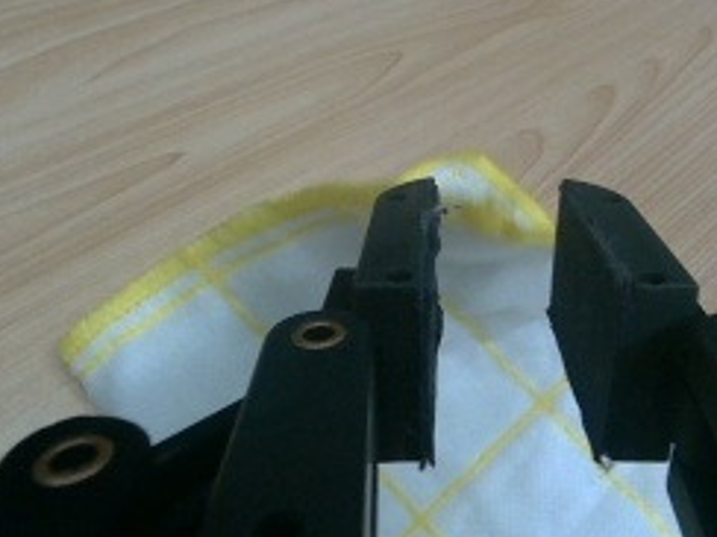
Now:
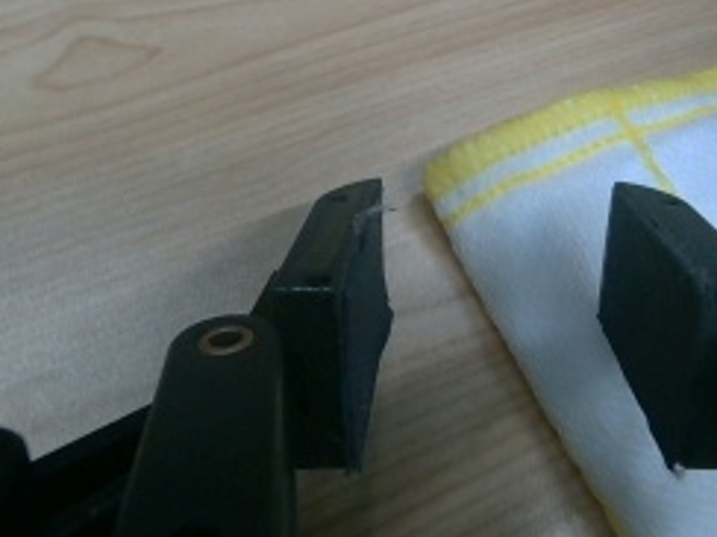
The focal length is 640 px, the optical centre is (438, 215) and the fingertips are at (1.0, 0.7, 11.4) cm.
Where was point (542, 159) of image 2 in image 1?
[140, 318]
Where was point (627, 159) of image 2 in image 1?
[210, 301]
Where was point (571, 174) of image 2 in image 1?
[166, 324]
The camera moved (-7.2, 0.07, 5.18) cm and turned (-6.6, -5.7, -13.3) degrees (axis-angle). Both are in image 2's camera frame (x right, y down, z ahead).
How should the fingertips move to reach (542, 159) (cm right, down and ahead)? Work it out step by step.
Same point in image 1: (140, 318)
Lens distortion: small
Corrected for the turn = (140, 318) rotated by (6.6, 5.7, 13.3) degrees = (209, 181)
Shift in x = 209 - 542 = -333 px
Pixels from centre = 209 - 438 = -229 px
Depth = (focal length * move right - pixels from centre * move ahead) / shift = (640 * (-7.2) - (-229) * 5.18) / (-333) = (-4608 - (-1186.22)) / (-333) = -3421.78 / (-333) = 10.3 cm
Right of the camera = (x - centre x) * depth / focal length = (542 - 438) * 10.3 / 640 = 1.7 cm
Down from the camera = (y - centre y) * depth / focal length = (159 - 215) * 10.3 / 640 = -0.9 cm
Offset = (right, down, depth) - fingertips = (1.7, -0.9, 10.3) - (1.0, 0.7, 11.4) = (0.7, -1.6, -1.1) cm
Between the fingers? no
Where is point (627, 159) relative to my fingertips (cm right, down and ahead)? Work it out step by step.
Same point in image 1: (210, 301)
Lens distortion: small
Corrected for the turn = (210, 301) rotated by (6.6, 5.7, 13.3) degrees = (275, 180)
Shift in x = 275 - 627 = -352 px
Pixels from centre = 275 - 438 = -163 px
Depth = (focal length * move right - pixels from centre * move ahead) / shift = (640 * (-7.2) - (-163) * 5.18) / (-352) = (-4608 - (-844.34)) / (-352) = -3763.66 / (-352) = 10.7 cm
Right of the camera = (x - centre x) * depth / focal length = (627 - 438) * 10.7 / 640 = 3.2 cm
Down from the camera = (y - centre y) * depth / focal length = (159 - 215) * 10.7 / 640 = -0.9 cm
Offset = (right, down, depth) - fingertips = (3.2, -0.9, 10.7) - (1.0, 0.7, 11.4) = (2.2, -1.6, -0.7) cm
Between the fingers? maybe
